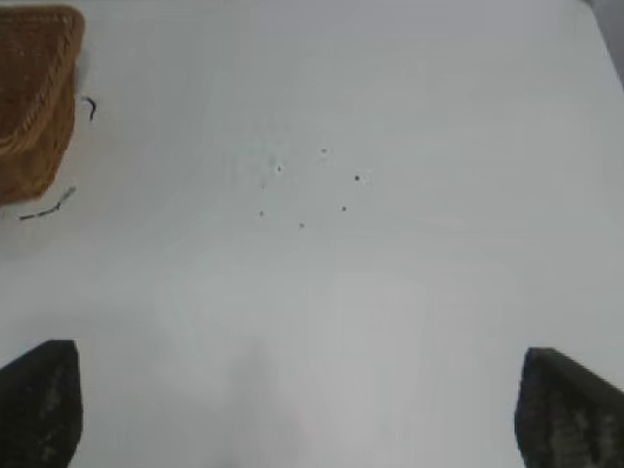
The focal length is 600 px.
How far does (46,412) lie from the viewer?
104mm

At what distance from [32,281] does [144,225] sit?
0.090m

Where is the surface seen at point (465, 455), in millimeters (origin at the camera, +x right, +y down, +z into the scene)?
(89, 129, 357)

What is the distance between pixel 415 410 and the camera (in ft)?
1.232

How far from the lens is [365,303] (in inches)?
16.68

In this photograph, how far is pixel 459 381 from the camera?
38.7 centimetres

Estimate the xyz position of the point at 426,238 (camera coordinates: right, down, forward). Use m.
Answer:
(0.087, 0.003, 0.459)

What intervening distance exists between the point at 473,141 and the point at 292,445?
30.9 centimetres

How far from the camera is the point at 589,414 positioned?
9.8 centimetres

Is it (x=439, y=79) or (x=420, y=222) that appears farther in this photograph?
(x=439, y=79)

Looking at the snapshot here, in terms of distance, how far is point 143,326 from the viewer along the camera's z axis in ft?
1.376

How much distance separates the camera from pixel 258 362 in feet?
1.310

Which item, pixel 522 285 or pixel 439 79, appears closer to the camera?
pixel 522 285

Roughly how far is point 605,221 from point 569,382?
0.407m

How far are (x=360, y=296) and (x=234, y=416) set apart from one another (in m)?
0.119

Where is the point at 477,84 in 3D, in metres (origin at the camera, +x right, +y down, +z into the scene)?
(0.160, -0.145, 0.589)

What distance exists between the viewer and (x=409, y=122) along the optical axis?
1.814 feet

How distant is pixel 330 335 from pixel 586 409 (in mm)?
315

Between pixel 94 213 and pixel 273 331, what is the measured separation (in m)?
0.185

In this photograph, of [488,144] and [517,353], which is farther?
[488,144]

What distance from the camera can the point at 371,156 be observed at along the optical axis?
520 mm
